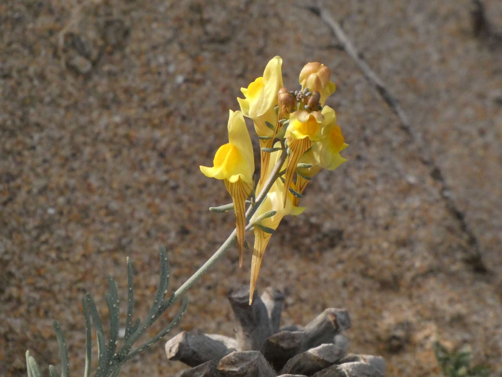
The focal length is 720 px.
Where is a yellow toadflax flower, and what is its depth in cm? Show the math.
Pixel: (235, 170)
Edge pixels: (233, 111), (239, 265)
Size in the image = sqrt((239 - 233)**2 + (265 - 111)**2) = 154 px
Physical size ~ 3.1 cm
Depth = focal length * physical size / size in the image = 720 * 3.1 / 154 = 14.5 cm
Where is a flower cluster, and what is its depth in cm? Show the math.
Pixel: (276, 139)
Edge pixels: (250, 301), (307, 64)
Size in the image = sqrt((307 - 250)**2 + (301 - 64)**2) = 244 px
Physical size ~ 4.9 cm
Depth = focal length * physical size / size in the image = 720 * 4.9 / 244 = 14.5 cm
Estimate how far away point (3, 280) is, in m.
0.195
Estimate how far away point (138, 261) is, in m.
0.216
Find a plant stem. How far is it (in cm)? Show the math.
Pixel: (234, 233)
Edge pixels: (175, 299), (286, 154)
Size in the image = sqrt((286 - 175)**2 + (299 - 154)**2) = 183 px
Physical size ~ 3.7 cm
Depth = focal length * physical size / size in the image = 720 * 3.7 / 183 = 14.6 cm
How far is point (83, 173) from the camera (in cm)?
22.1
